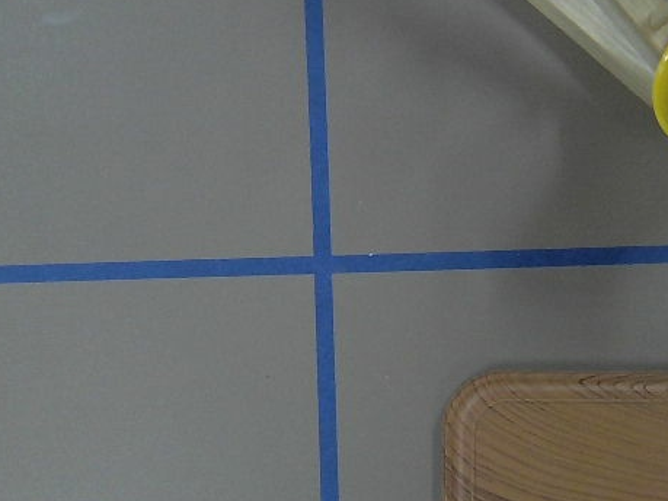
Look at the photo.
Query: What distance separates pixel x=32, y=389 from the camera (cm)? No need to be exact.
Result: approximately 37 cm
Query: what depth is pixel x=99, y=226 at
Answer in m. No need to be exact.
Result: approximately 0.38 m
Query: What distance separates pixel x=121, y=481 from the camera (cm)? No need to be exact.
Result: approximately 37 cm
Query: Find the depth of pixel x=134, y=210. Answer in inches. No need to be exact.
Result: approximately 15 in
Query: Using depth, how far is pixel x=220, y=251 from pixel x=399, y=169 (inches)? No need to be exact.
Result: approximately 4 in
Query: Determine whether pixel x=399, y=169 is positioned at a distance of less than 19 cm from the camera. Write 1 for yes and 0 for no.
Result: 0
